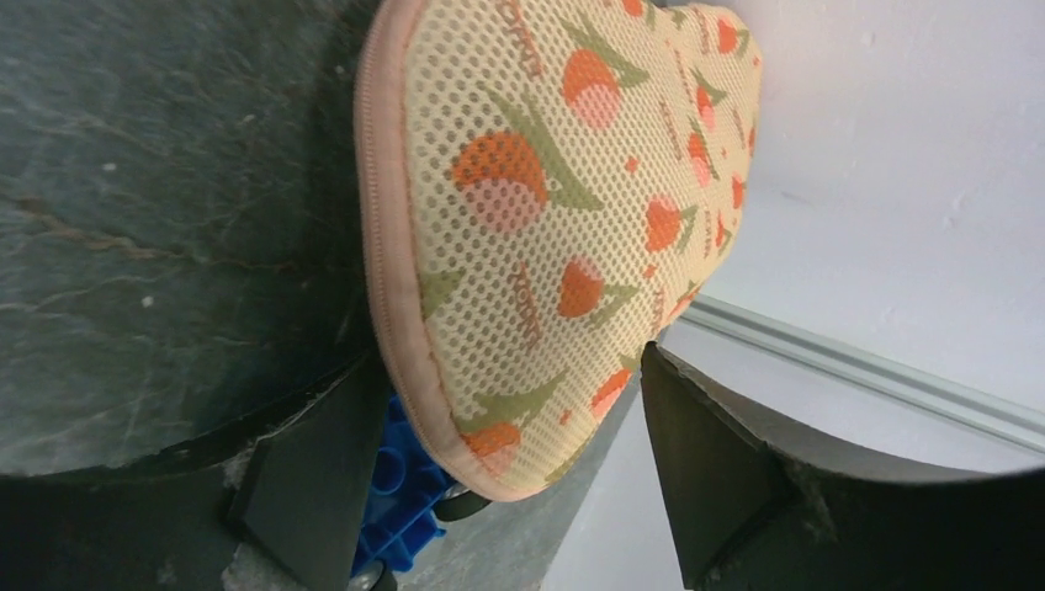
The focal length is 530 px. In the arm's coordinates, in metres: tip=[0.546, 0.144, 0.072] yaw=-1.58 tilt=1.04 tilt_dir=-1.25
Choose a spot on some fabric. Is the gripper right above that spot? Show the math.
Fabric: at (560, 113)
Where the gripper would land: (514, 357)
Error right in the picture ≈ 0.024 m
Error up in the picture ≈ 0.061 m
Picture right, in the arm's axes = (cos(yaw), sin(yaw)) = (cos(-1.58), sin(-1.58)) = (-0.009, -1.000)
Picture up, in the arm's axes = (-sin(yaw), cos(yaw)) = (1.000, -0.009)
Move = error right × picture right + error up × picture up = 0.024 × (-0.009, -1.000) + 0.061 × (1.000, -0.009) = (0.061, -0.025) m
Target = tip + move = (0.546, 0.144) + (0.061, -0.025) = (0.607, 0.119) m
Length of the move = √(0.061² + (-0.025)²) = 0.066 m
Lined up (within 0.02 m)? 0.066 ≥ 0.02, so no
